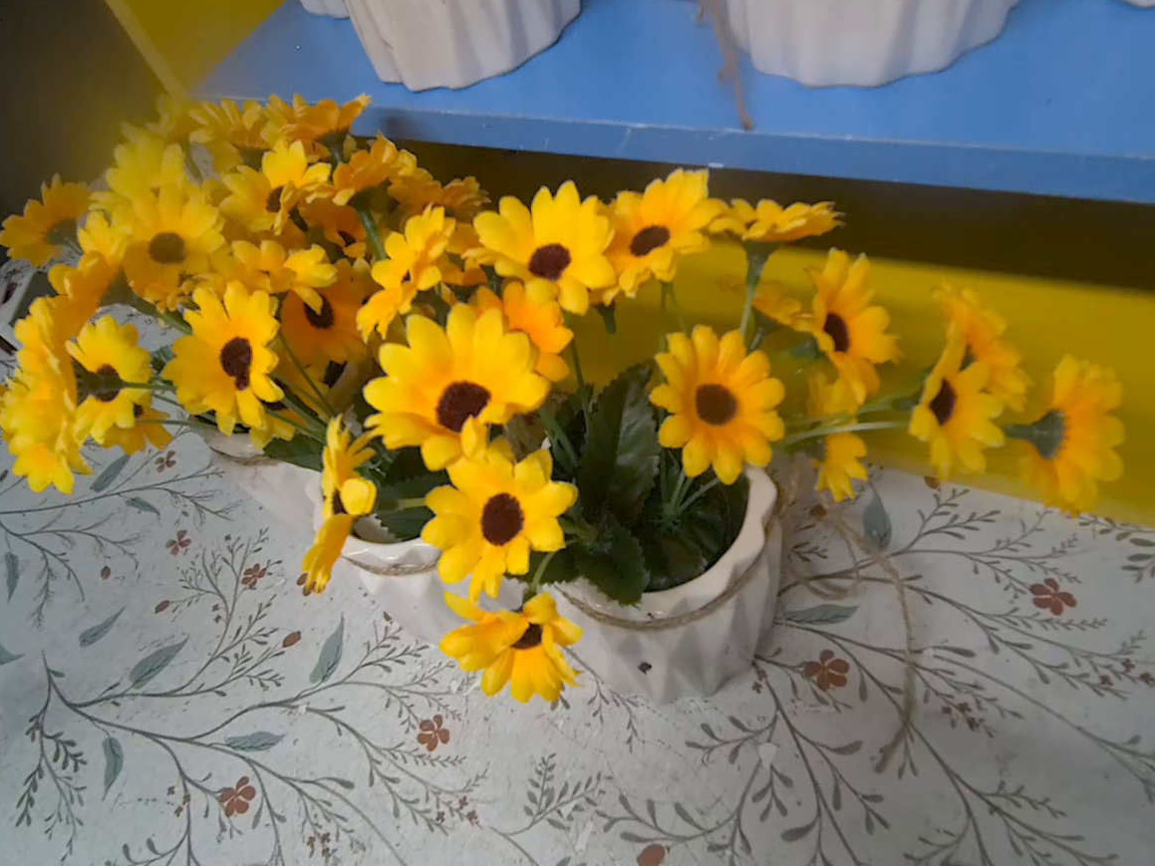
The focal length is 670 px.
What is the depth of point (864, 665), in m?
0.264
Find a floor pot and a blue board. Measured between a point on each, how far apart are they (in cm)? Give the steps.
Floor pot: at (827, 26), depth ~ 19.4 cm
Blue board: at (1133, 105), depth ~ 17.9 cm
Difference in the image plane ~ 8.3 cm
Depth difference = 19.4 - 17.9 = 1.5 cm
Distance = sqrt(difference in the image plane**2 + depth difference**2) = sqrt(8.3**2 + 1.5**2) = 8.4 cm
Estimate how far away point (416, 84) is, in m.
0.256
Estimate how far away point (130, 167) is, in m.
0.231
